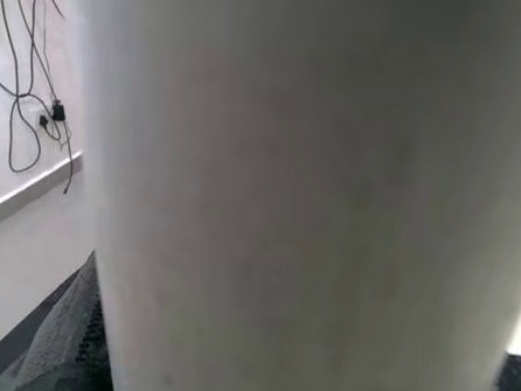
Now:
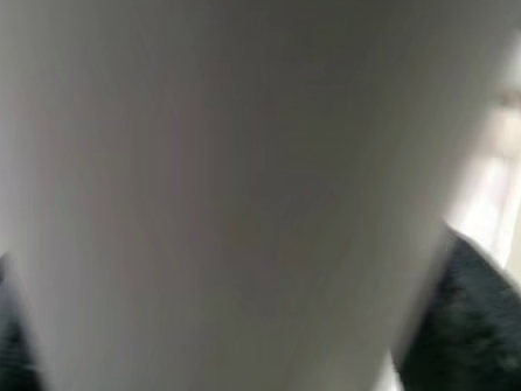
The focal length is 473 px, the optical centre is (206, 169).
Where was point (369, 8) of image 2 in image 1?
out of view
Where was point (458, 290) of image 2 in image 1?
on the gripper
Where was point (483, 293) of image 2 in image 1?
on the gripper
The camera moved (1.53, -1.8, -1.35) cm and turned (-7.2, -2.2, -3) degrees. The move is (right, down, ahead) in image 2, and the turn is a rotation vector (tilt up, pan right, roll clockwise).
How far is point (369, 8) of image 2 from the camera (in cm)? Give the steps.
Match in image 1: out of view, so can't triangulate
Estimated depth ≈ 3.6 cm
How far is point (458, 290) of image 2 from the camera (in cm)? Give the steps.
Match in image 1: it moves with the camera, so can't triangulate
Estimated depth ≈ 5.7 cm
